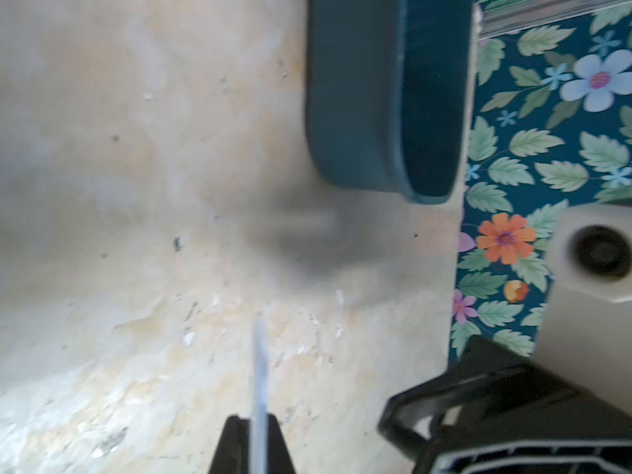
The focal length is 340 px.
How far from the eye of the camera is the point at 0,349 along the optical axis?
9.5 cm

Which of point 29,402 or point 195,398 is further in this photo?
point 195,398

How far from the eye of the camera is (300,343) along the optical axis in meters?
0.25

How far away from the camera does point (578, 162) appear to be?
2.206ft

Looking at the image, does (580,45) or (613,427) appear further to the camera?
(580,45)

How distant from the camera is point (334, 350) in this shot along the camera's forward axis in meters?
0.29

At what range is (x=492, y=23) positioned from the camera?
717 millimetres

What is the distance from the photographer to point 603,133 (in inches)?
25.86

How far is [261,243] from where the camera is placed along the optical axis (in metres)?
0.20

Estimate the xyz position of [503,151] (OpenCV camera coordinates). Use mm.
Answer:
(346, -151, 724)

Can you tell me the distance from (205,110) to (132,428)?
141 mm

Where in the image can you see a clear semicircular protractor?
(260, 354)

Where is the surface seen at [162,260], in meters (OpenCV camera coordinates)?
(-0.071, 0.010, 0.145)

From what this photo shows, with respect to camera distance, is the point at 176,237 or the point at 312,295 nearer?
the point at 176,237

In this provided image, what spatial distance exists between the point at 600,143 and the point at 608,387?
63.4 centimetres

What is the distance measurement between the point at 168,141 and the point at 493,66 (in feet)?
2.48

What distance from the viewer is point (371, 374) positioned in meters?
0.36

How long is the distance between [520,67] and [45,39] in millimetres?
793
